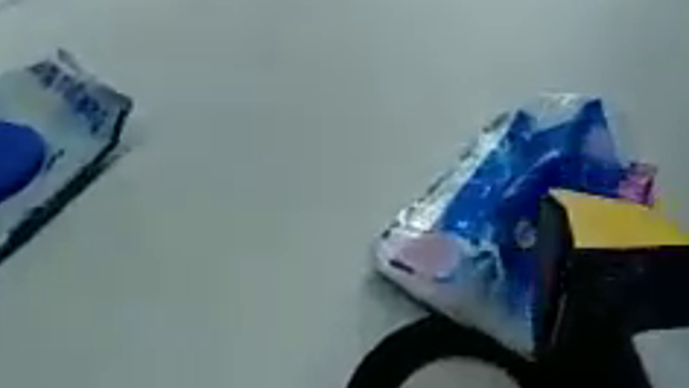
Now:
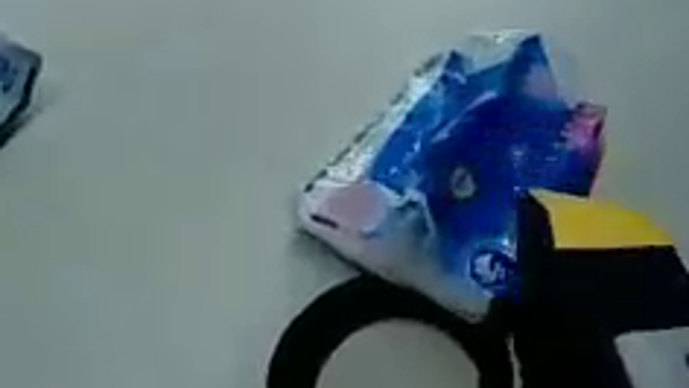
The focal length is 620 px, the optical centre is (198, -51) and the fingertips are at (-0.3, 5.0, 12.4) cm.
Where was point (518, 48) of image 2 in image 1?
[580, 110]
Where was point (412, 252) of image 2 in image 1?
[480, 296]
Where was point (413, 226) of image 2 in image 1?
[483, 274]
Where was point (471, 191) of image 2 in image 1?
[533, 241]
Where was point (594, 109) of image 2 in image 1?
[645, 168]
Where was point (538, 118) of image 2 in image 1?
[595, 176]
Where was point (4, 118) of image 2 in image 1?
[93, 156]
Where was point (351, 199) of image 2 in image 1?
[427, 248]
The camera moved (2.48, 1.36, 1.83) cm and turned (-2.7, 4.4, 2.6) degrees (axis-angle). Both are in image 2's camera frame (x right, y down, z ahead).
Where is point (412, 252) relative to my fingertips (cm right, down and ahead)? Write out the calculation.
In image 1: (480, 296)
Lens distortion: too large to triangulate
Depth by eye: about 20.1 cm
Right of the camera: about 7.9 cm
Down from the camera: about 11.3 cm
Offset = (right, down, depth) - fingertips = (7.9, 11.3, 20.1) - (-0.3, 5.0, 12.4) = (8.2, 6.3, 7.7) cm
Between the fingers? no
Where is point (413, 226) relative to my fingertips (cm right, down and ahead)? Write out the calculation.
In image 1: (483, 274)
Lens distortion: too large to triangulate
Depth by eye: about 20.1 cm
Right of the camera: about 7.8 cm
Down from the camera: about 10.1 cm
Offset = (right, down, depth) - fingertips = (7.8, 10.1, 20.1) - (-0.3, 5.0, 12.4) = (8.1, 5.1, 7.7) cm
Between the fingers? no
